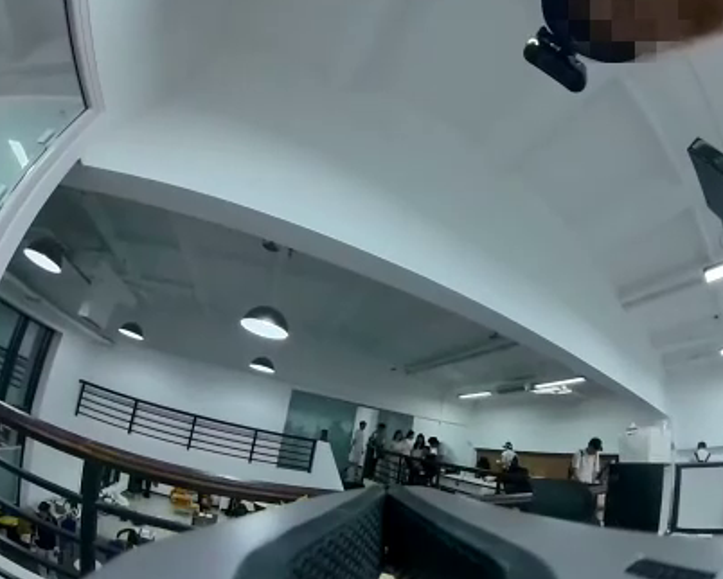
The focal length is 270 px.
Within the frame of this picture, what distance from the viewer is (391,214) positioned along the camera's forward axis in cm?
165.6

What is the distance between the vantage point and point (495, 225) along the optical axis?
83.77 inches

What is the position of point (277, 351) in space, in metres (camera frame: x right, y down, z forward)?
(-2.091, 1.485, 6.478)

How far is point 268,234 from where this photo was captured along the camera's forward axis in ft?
4.65

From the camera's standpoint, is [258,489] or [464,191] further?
[464,191]

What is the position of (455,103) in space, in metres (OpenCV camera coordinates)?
(0.759, -1.618, 2.110)

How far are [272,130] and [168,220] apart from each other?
3129 millimetres

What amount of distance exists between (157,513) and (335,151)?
9.90 metres

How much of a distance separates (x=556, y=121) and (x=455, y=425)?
23.262 ft

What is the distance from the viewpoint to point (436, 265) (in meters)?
1.62

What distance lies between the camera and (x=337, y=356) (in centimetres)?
691.0

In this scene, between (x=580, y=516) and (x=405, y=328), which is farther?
(x=405, y=328)

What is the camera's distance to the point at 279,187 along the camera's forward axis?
1425 millimetres

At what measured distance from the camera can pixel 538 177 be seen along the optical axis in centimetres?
241.3

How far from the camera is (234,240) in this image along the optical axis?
13.267ft

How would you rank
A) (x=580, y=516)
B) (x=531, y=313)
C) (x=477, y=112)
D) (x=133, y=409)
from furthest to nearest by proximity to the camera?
1. (x=133, y=409)
2. (x=477, y=112)
3. (x=531, y=313)
4. (x=580, y=516)

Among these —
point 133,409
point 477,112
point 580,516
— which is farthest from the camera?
point 133,409

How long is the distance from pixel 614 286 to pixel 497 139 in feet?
9.19

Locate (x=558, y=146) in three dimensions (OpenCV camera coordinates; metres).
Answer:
(1.742, -1.403, 2.094)

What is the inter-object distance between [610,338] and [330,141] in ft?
11.61

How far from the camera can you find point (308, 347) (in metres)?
6.76

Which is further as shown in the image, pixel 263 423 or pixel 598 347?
pixel 263 423

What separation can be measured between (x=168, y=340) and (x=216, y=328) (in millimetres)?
1219
